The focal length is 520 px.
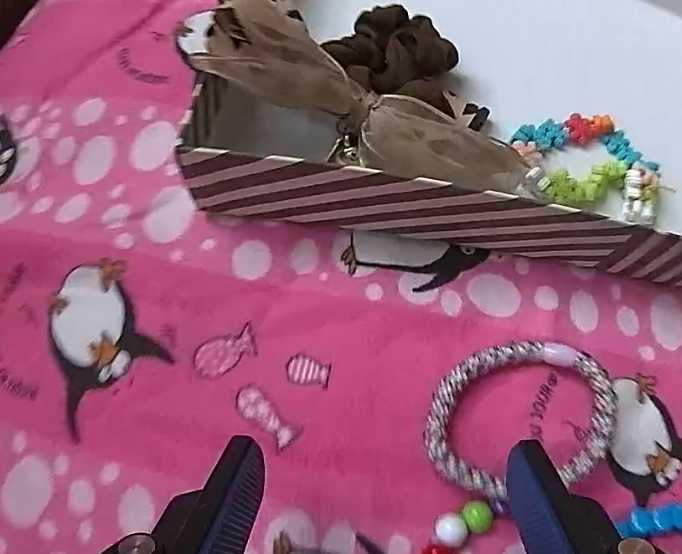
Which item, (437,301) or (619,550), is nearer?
(619,550)

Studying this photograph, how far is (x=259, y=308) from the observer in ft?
0.55

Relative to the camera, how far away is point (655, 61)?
0.24 metres

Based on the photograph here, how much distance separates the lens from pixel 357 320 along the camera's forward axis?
0.17 m

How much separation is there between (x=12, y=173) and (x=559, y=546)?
8.90 inches

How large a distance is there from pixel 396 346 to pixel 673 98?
0.21 metres

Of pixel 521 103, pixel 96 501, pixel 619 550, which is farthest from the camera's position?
pixel 521 103

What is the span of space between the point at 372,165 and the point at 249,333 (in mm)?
67

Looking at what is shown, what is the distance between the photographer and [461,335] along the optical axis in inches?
6.54

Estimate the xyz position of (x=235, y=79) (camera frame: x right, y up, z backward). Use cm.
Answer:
(-3.4, 6.4, -15.5)

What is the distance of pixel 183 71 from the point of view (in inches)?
8.14

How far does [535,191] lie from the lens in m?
0.18

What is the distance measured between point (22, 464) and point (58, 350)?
4.1 centimetres

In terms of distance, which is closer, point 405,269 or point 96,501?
point 96,501

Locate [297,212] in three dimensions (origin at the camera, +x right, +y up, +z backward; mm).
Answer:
(-15, 22, -171)

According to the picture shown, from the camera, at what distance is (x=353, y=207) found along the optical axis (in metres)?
0.16

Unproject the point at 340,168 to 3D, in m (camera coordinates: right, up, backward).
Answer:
(0.000, 0.031, -0.145)

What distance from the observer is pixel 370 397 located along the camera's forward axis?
0.512 feet

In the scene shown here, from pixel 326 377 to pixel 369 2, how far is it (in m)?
0.19

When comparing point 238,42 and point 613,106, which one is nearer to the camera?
point 238,42

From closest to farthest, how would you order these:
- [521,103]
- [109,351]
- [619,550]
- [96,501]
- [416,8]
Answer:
[619,550] → [96,501] → [109,351] → [521,103] → [416,8]

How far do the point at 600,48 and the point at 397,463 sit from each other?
0.24 metres

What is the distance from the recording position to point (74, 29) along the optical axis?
0.22 metres
